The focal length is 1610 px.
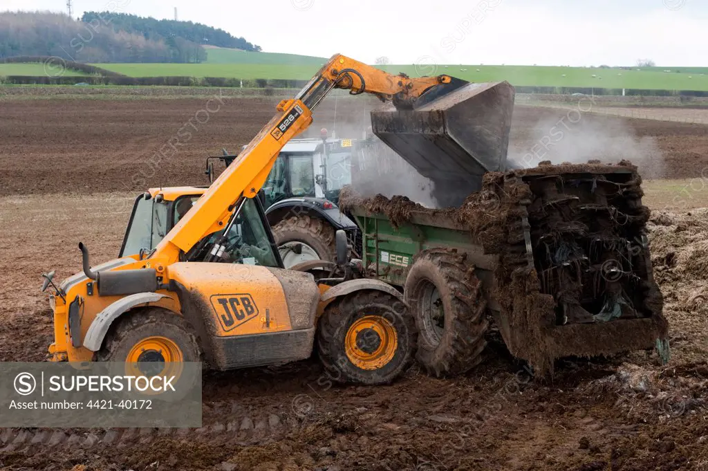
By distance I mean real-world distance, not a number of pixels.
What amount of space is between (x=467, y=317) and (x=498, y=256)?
40.7 inches

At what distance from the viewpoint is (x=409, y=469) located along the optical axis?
10539 mm

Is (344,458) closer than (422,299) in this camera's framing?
Yes

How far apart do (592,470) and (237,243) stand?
5.52 meters

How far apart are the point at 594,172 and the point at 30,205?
28513 millimetres

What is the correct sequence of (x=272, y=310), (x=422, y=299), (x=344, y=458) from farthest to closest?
(x=422, y=299) → (x=272, y=310) → (x=344, y=458)

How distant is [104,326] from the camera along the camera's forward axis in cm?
1209

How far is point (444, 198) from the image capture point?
1787 cm

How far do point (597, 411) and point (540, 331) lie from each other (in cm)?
82

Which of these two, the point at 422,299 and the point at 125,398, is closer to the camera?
the point at 125,398

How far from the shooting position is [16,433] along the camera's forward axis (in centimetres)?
1189

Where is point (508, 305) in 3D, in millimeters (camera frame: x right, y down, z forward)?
(1296, 586, 13508)

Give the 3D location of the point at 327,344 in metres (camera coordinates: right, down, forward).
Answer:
(-0.23, 0.94, 13.91)

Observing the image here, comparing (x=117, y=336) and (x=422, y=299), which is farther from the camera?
(x=422, y=299)

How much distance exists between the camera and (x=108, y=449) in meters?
11.2

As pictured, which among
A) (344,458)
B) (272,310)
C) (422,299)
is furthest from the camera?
(422,299)

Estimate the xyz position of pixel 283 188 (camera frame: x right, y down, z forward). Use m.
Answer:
(-1.01, -0.67, 23.02)

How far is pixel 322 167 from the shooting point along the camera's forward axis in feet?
75.0

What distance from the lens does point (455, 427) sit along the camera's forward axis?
12203 millimetres

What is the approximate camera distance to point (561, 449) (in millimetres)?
11172

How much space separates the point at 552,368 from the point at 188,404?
298 centimetres

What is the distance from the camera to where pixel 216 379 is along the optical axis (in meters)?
14.6

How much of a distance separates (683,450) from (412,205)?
21.4 feet
